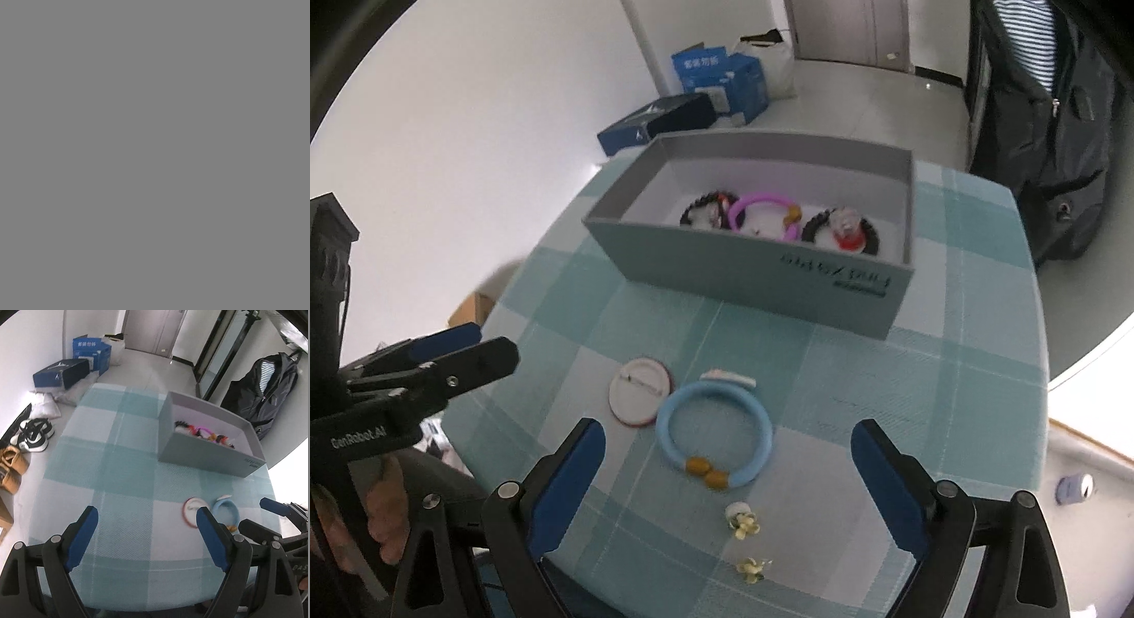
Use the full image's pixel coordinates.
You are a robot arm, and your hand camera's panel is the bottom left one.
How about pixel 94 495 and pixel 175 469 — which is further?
pixel 175 469

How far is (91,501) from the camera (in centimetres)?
15.4

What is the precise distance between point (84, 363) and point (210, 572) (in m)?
1.166

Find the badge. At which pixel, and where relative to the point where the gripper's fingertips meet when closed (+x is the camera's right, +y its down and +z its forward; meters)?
(193,510), offset (0.060, 0.020, 0.055)

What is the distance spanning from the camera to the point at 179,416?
9.94 inches

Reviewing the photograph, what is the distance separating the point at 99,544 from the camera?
0.132 m

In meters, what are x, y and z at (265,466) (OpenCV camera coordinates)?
(0.284, 0.002, 0.291)

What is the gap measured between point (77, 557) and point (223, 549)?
3.24 inches

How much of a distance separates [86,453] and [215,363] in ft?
4.347

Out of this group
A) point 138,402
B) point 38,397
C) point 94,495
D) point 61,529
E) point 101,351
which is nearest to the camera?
point 61,529

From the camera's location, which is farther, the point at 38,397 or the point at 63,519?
the point at 38,397

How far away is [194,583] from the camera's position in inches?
5.20

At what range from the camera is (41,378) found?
574 millimetres

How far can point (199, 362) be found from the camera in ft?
5.374

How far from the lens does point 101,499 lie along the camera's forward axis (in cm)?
15.9

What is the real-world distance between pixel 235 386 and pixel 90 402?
23.19 inches

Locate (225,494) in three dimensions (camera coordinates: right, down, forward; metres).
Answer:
(0.118, 0.048, 0.215)

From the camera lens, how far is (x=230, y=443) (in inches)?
11.27
